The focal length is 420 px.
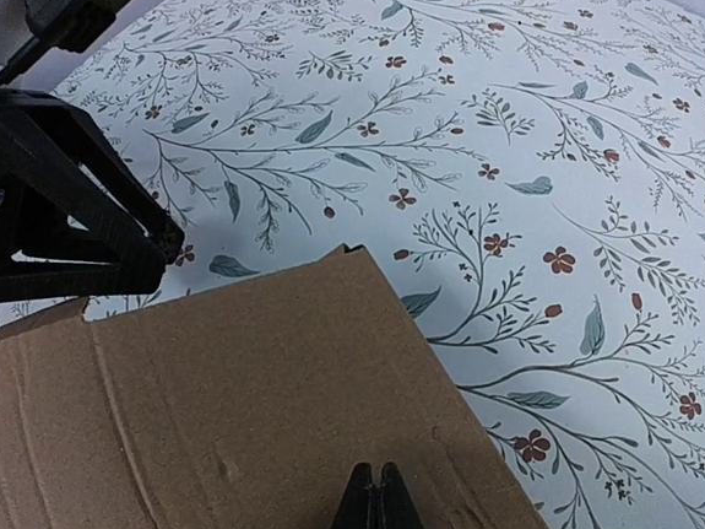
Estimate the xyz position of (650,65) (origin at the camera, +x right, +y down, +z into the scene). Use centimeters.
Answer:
(25.5, -17.2, 26.8)

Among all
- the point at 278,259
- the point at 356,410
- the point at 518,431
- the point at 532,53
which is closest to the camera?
the point at 356,410

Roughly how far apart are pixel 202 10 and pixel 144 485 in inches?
19.64

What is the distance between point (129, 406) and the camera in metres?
0.092

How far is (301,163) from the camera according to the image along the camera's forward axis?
25.8 cm

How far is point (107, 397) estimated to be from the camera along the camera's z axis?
0.092m

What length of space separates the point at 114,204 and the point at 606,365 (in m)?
0.216

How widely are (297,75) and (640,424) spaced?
1.068 feet

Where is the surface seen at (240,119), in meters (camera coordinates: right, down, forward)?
(-0.083, -0.107, 0.290)

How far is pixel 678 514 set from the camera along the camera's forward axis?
5.05 inches

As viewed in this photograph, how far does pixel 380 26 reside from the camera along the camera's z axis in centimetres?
32.9

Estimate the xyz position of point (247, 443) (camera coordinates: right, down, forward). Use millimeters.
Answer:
(-26, 43, 94)

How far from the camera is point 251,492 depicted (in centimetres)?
8.7

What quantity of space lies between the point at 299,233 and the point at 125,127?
0.216 metres

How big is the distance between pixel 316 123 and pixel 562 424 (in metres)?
0.234

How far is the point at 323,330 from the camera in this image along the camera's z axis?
119 millimetres

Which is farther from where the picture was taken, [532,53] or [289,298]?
[532,53]

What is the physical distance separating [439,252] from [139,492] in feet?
0.574

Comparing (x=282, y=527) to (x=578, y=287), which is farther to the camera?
(x=578, y=287)

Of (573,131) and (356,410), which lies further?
(573,131)

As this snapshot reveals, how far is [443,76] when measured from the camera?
0.925 feet

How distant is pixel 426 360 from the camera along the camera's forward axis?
0.391 feet

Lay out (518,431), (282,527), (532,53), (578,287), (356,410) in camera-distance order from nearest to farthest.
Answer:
(282,527) < (356,410) < (518,431) < (578,287) < (532,53)
